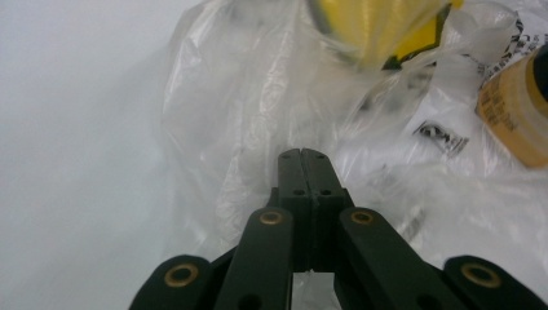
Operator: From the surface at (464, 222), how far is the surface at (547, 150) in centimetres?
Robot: 5.7 centimeters
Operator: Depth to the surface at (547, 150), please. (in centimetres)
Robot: 12.1 centimeters
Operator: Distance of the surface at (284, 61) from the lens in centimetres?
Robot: 12.1 centimeters
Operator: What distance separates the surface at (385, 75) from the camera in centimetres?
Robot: 12.5 centimeters
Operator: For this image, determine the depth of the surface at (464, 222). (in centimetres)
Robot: 10.4 centimeters
